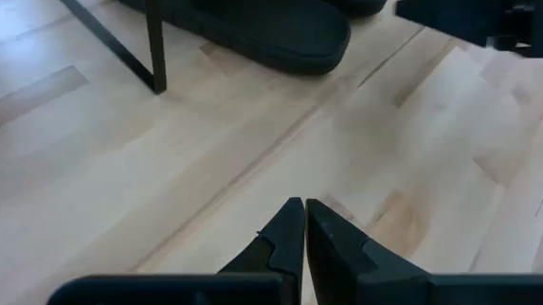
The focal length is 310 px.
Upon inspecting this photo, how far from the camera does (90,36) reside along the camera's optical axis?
0.271 metres

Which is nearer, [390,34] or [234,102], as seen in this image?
[234,102]

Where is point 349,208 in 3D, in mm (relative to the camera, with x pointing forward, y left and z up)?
(254, -65, -47)

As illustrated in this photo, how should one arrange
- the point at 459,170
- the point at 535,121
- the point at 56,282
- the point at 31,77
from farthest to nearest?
the point at 535,121, the point at 459,170, the point at 31,77, the point at 56,282

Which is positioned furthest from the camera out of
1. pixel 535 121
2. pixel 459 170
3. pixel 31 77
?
pixel 535 121

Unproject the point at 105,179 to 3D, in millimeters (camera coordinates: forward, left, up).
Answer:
(220, 118, -19)

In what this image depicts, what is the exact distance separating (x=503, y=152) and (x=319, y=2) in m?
0.256

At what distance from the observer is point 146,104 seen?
25.4 centimetres

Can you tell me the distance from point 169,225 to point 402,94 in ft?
0.876

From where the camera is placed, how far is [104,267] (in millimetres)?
196

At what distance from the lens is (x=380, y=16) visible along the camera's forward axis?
1.249 ft

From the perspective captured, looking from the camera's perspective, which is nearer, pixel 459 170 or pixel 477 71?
pixel 459 170

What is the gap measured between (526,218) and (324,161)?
0.213 m

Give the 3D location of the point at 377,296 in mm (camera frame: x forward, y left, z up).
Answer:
(47, -17, -22)

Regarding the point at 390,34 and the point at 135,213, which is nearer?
the point at 135,213

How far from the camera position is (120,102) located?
0.250m

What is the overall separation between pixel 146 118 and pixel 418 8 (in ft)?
0.797

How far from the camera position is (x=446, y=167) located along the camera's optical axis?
11.75 inches

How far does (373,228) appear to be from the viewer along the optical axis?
0.825ft

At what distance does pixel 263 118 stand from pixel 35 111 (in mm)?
175

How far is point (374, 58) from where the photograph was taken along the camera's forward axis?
0.344 m

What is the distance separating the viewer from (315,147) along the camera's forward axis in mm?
273

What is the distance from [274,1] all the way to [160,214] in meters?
0.229
